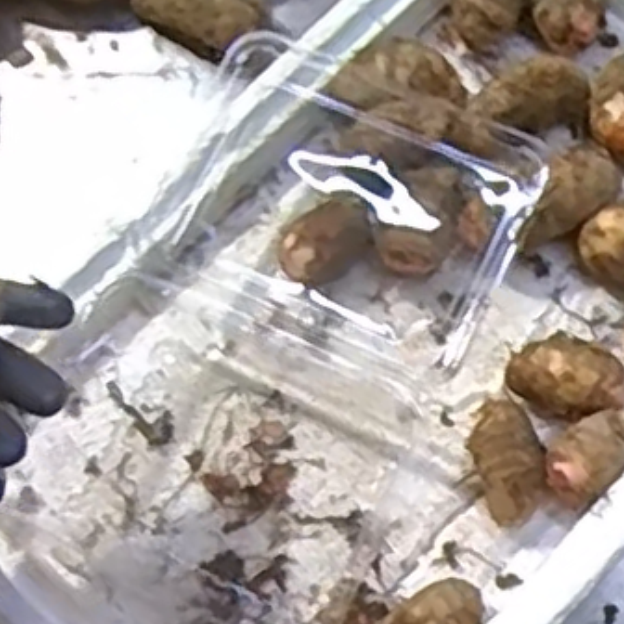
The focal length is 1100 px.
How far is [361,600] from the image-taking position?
0.52 meters

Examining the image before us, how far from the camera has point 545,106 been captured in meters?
0.57

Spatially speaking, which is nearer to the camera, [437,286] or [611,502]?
[611,502]

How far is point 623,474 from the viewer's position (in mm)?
501

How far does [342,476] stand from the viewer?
0.54m

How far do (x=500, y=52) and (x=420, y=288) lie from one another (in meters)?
0.14

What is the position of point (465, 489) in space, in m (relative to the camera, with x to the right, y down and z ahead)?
(0.075, 0.087, 0.532)

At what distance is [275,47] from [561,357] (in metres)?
0.22

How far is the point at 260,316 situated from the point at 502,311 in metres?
0.13

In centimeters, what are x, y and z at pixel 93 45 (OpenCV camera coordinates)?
(-12.9, -15.9, 68.7)

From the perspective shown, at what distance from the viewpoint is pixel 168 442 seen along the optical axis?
561 mm

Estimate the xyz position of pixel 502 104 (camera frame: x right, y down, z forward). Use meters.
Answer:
(0.098, -0.106, 0.566)

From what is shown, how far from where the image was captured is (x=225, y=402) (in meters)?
0.56

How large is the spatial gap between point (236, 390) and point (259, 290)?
0.06 meters

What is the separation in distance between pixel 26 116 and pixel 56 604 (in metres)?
0.30

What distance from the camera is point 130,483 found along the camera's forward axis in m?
0.56

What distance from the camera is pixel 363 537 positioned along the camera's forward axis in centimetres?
53.0

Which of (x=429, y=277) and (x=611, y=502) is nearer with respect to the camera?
(x=611, y=502)

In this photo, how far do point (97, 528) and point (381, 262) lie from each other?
196 millimetres

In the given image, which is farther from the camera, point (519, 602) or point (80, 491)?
point (80, 491)

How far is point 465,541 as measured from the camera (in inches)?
20.59
